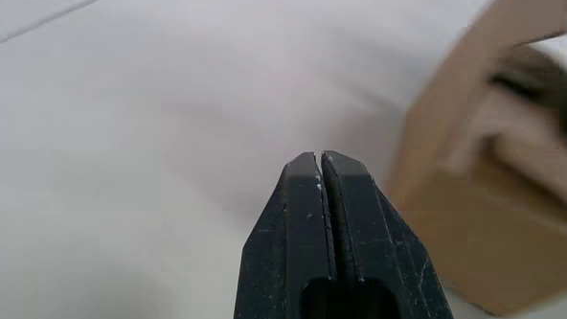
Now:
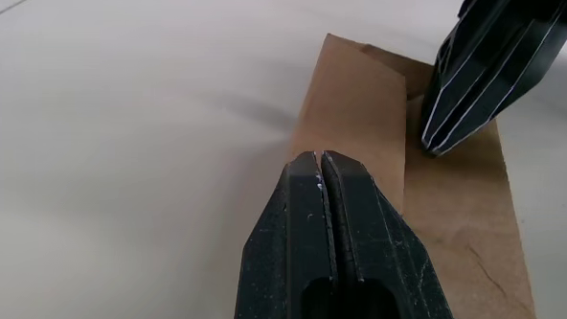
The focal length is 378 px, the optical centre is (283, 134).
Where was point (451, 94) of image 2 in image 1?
moved
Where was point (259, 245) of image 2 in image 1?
on the gripper
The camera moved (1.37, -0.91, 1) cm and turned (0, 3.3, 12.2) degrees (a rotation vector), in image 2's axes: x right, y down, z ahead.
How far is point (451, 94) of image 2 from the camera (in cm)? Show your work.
In image 1: it moved, so can't triangulate
Depth by eye ≈ 12.3 cm
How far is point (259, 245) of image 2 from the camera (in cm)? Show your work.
In image 1: it moves with the camera, so can't triangulate
Depth by eye ≈ 6.3 cm
